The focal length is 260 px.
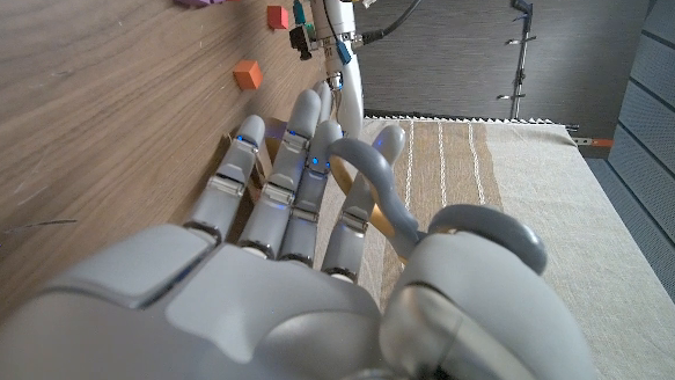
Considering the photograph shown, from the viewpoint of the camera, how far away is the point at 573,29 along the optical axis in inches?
63.22

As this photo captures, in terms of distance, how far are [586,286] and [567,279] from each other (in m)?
0.034

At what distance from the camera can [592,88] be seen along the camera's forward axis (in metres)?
1.656

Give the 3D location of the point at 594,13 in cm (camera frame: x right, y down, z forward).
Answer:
(151.5, -96.0, 157.3)

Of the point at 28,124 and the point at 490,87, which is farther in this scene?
the point at 490,87

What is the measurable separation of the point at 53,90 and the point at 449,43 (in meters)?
1.992

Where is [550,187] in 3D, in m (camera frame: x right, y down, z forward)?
(0.661, -0.007, 0.807)

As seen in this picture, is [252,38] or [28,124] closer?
[28,124]

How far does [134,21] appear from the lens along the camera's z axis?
9.15 inches

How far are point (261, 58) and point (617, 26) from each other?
7.272 feet

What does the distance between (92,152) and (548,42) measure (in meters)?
2.231

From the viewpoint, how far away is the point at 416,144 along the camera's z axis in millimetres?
1023

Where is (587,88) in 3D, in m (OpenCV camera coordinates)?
(1.573, -0.587, 1.660)

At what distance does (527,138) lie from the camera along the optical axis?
993mm

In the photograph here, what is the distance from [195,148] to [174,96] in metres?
0.057

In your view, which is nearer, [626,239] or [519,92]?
[626,239]

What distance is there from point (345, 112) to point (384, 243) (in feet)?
1.390

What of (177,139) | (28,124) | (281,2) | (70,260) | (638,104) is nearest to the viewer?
(28,124)

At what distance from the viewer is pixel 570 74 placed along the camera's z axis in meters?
1.659

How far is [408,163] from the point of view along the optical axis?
943mm

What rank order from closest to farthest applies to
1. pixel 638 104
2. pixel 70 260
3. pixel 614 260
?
pixel 70 260 < pixel 614 260 < pixel 638 104

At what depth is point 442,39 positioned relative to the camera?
1.738 meters

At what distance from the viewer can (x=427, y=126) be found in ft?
3.598
